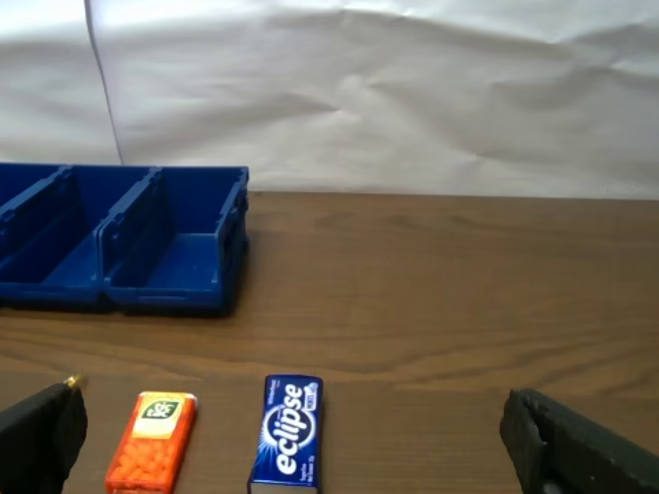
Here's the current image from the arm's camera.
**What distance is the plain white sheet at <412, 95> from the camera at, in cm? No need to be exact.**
55

